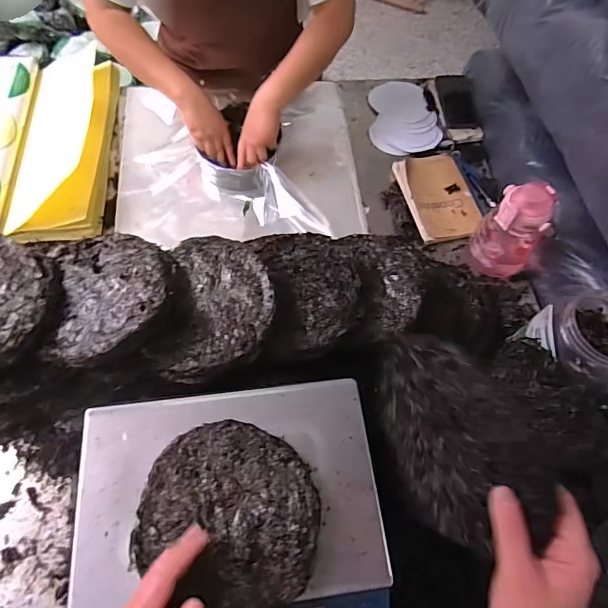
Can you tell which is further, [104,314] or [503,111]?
[503,111]

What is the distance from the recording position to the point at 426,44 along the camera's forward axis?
6.606ft

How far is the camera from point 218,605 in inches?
17.11

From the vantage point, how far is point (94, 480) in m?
0.501

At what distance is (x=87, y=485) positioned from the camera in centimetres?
49.7

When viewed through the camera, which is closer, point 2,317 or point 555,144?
point 2,317

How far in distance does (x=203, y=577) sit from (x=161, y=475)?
111 millimetres

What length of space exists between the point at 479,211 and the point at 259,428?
650mm

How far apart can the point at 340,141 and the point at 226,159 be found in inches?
10.29

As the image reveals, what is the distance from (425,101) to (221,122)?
0.481 meters

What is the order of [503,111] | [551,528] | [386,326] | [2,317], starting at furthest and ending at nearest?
[503,111] → [386,326] → [2,317] → [551,528]

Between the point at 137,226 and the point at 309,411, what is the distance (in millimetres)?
522

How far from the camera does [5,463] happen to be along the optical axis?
2.180 ft

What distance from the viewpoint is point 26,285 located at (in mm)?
542

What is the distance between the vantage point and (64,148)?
2.997ft

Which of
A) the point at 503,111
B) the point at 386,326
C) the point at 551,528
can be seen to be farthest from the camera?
the point at 503,111

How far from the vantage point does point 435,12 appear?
2.098m

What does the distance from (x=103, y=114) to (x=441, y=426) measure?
0.929m

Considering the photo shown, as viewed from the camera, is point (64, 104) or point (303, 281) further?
point (64, 104)

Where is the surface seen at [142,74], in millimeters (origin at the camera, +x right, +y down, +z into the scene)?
(-299, -426, 812)

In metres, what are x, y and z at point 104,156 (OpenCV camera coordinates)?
(-0.415, -0.308, 0.912)

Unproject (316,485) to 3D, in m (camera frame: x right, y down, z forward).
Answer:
(0.014, 0.209, 0.505)

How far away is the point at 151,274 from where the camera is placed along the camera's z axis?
57.0 cm
